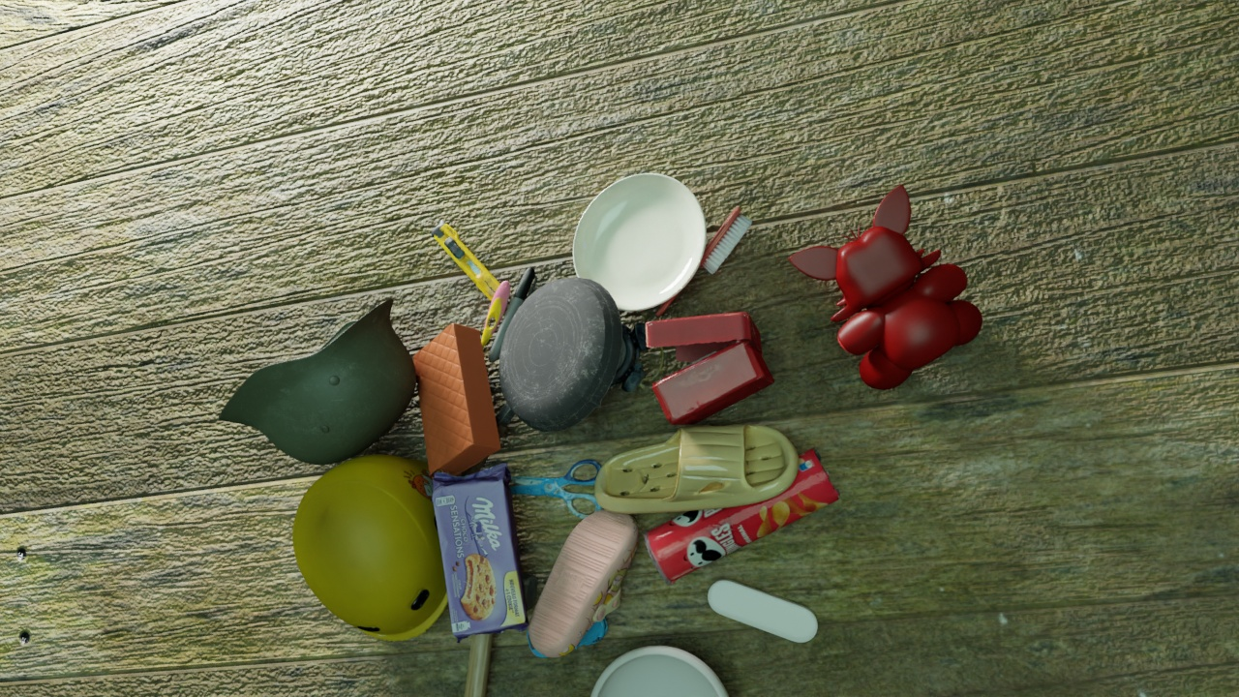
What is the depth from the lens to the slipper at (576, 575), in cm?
110.6
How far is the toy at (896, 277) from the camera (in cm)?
103.0
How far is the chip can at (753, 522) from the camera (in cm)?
107.0
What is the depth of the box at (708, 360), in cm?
105.1
